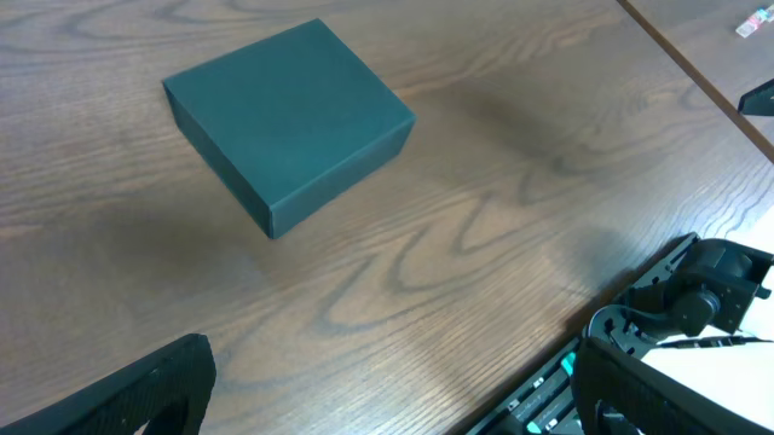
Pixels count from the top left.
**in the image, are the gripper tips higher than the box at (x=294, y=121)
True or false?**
False.

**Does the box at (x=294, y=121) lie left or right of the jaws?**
Should be left.

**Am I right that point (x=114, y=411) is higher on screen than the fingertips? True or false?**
False.

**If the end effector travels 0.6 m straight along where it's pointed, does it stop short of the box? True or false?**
false

